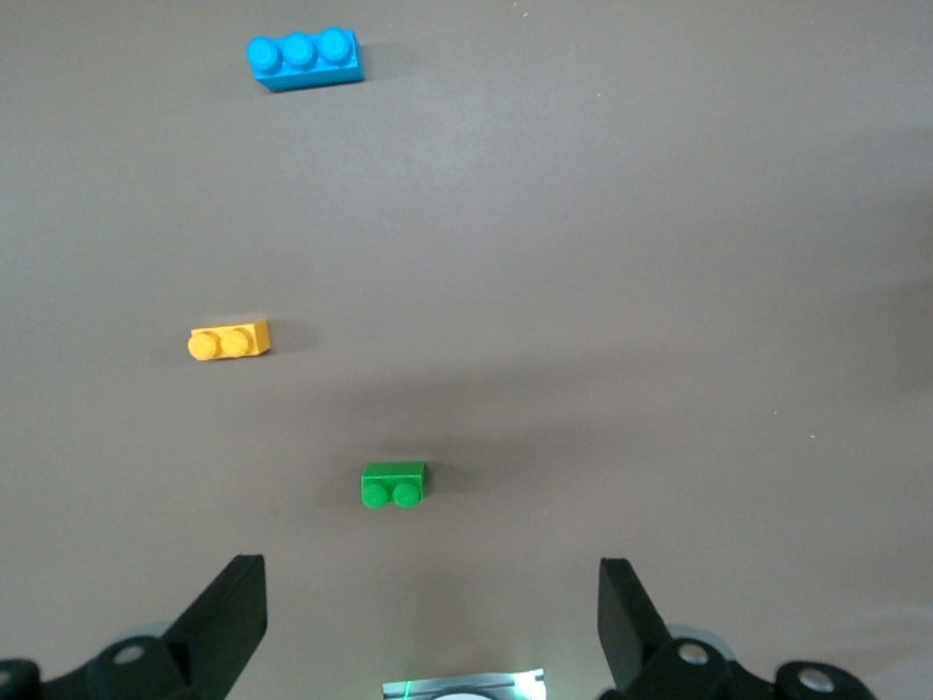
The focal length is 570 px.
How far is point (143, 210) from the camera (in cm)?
56.2
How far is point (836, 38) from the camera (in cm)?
54.0
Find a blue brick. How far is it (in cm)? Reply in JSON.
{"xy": [293, 61], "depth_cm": 49.5}
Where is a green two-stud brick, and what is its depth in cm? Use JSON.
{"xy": [397, 481], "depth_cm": 57.5}
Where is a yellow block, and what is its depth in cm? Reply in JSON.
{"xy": [244, 339], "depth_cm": 53.8}
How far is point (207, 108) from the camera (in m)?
0.544
